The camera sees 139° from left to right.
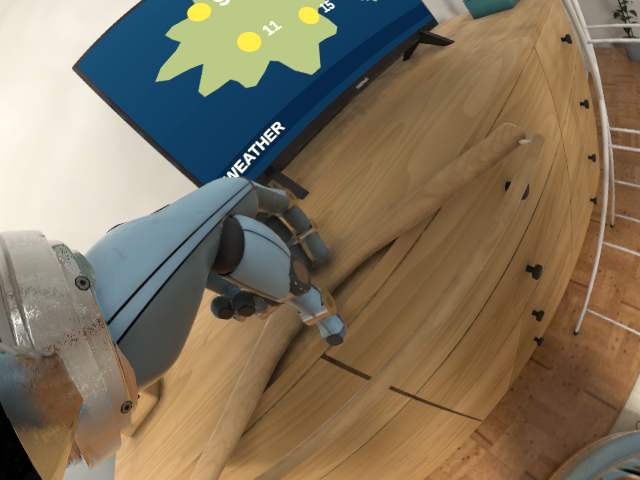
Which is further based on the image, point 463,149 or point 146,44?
point 146,44

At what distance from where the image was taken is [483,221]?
0.255m

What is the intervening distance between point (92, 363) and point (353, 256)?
19.1 centimetres

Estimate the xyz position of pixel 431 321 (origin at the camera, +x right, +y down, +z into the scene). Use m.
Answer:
(0.059, 0.043, 0.128)

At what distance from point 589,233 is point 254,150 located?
122.0cm

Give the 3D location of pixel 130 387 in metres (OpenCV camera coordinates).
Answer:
(-0.046, 0.036, 0.046)

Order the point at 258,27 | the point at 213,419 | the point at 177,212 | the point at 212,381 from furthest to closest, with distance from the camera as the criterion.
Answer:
the point at 258,27, the point at 212,381, the point at 213,419, the point at 177,212

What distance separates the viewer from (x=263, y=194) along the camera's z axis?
163mm

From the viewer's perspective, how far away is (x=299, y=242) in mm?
231

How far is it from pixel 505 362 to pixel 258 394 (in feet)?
1.824

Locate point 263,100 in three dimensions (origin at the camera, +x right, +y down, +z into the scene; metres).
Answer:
(-0.097, -0.238, 0.402)

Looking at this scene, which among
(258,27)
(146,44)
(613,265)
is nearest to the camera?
(146,44)

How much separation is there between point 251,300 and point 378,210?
0.498 feet

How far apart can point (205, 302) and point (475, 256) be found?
427 mm

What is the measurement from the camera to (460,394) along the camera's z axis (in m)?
0.373

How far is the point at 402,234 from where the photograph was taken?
207 millimetres

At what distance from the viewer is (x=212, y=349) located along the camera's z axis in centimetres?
30.1

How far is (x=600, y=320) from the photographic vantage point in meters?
0.491

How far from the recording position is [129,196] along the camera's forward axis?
19.47 inches

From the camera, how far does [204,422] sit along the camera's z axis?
21.3 centimetres

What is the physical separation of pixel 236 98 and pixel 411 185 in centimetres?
32.7

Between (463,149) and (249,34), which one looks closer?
(463,149)
